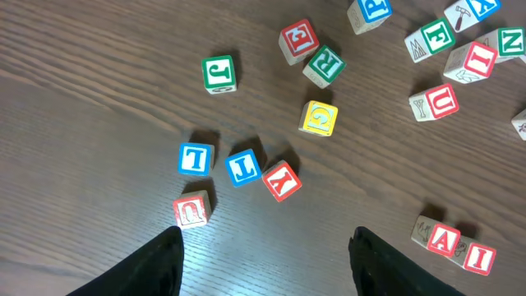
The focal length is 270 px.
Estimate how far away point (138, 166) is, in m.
0.291
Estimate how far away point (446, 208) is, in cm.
30.8
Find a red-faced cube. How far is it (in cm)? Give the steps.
Pixel: (282, 181)
Opposite edges: (272, 167), (291, 194)
Apparent size = √((291 - 272)² + (194 - 167)²) = 33 px
Physical size ≈ 3.3 cm
Distance from the camera = focal length · physical size / apparent size = 270 · 3.3 / 33 = 27.0 cm
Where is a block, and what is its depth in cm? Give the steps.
Pixel: (298, 42)
Opposite edges: (282, 50), (314, 33)
Apparent size = √((314 - 282)² + (50 - 33)²) = 36 px
Physical size ≈ 3.6 cm
Distance from the camera = focal length · physical size / apparent size = 270 · 3.6 / 36 = 27.0 cm
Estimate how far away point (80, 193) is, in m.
0.290
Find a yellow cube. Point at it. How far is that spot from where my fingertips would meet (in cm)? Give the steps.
Where the fingertips would meet: pixel (262, 242), depth ≈ 9.5 cm
Yellow cube: pixel (320, 113), depth ≈ 26.7 cm
Forward = object depth - fingertip depth = 26.7 - 9.5 = 17.2 cm
Right of the fingertips ≈ 5.7 cm
Down from the fingertips ≈ -6.8 cm
Straight-line distance = √(forward² + right² + down²) = √(17.2² + 5.7² + (-6.8)²) = 19.4 cm
